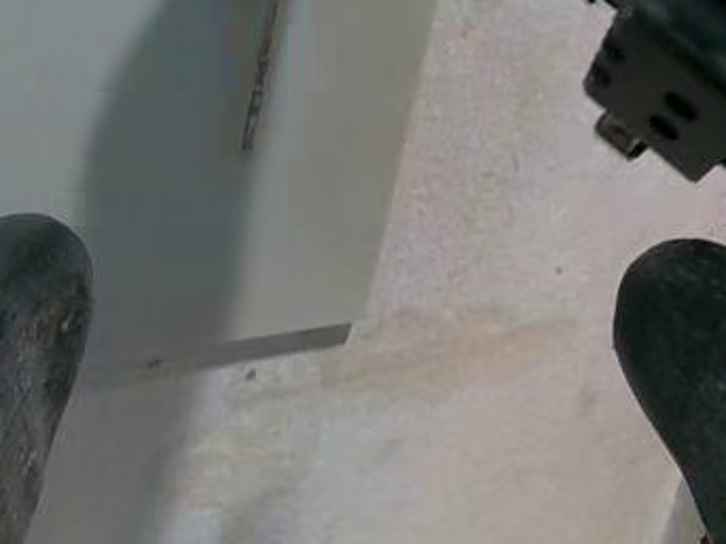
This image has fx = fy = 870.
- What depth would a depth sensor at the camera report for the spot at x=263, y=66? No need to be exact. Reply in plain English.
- It's 0.22 m away.
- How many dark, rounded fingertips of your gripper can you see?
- Two
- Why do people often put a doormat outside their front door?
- It lets people wipe dirt and water off their shoes before they come inside.
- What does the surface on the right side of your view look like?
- It is a pale, slightly pinkish-beige surface with a rough, stained look.
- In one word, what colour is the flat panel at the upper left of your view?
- Grey
